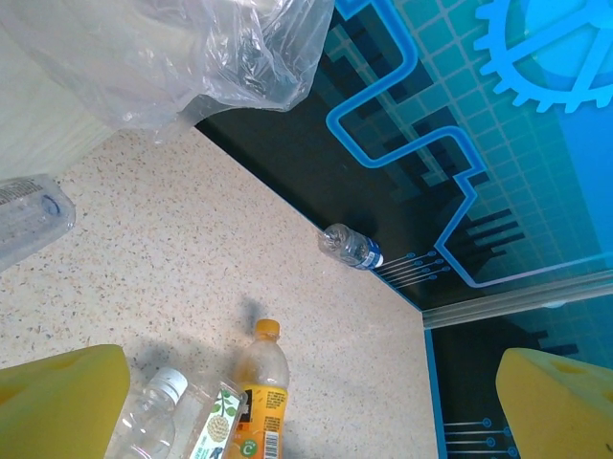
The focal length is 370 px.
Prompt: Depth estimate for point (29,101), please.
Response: Estimated at 19.7cm.

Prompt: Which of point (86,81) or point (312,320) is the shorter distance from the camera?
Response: Point (86,81) is nearer the lens.

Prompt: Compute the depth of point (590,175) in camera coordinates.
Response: Roughly 57.5cm from the viewpoint.

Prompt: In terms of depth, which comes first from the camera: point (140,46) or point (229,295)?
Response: Point (140,46) is closer.

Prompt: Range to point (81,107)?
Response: That's 21.3cm.

